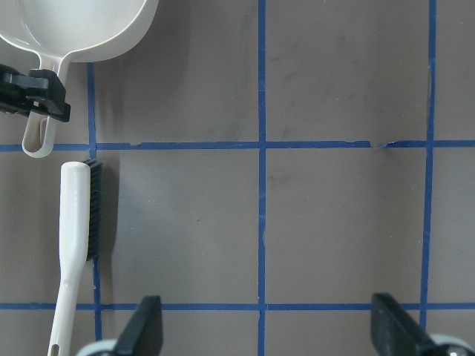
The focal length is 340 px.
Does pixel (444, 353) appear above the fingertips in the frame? No.
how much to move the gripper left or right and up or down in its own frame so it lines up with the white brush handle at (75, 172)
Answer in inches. Left 8.8 in, up 1.5 in.
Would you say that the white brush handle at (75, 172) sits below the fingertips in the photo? No.
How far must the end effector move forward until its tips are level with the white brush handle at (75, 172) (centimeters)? 28.6 cm.
